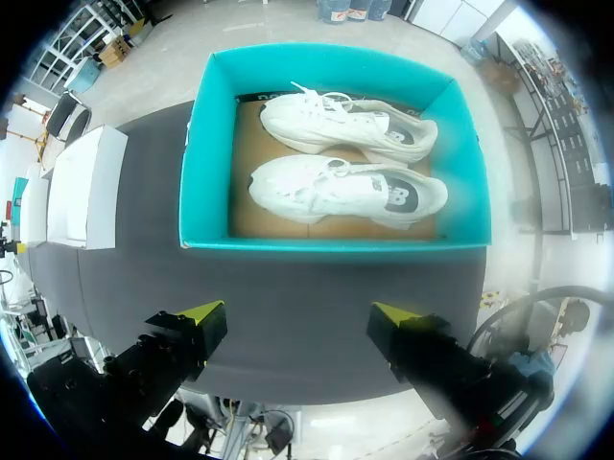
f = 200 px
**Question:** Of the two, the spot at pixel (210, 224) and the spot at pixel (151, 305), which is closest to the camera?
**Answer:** For the spot at pixel (210, 224) versus the spot at pixel (151, 305), closer to the camera is the spot at pixel (210, 224).

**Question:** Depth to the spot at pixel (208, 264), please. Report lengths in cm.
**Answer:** The z-distance from the camera to the spot at pixel (208, 264) is 34.6 cm.

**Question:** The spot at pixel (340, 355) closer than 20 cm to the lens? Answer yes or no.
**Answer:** no

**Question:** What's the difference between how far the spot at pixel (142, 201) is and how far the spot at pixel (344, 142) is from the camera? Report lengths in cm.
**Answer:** The depth of the spot at pixel (142, 201) exceeds that of the spot at pixel (344, 142) by 6.0 cm.

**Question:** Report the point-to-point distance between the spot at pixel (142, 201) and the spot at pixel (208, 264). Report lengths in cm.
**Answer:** Straight-line distance, the spot at pixel (142, 201) to the spot at pixel (208, 264): 21.9 cm.

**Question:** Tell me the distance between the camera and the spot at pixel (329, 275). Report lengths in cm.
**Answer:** The camera's distance to the spot at pixel (329, 275) comes out to 34.8 cm.

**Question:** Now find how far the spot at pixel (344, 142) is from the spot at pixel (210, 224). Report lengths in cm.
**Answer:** The vector from the spot at pixel (210, 224) to the spot at pixel (344, 142) has a length of 23.2 cm.

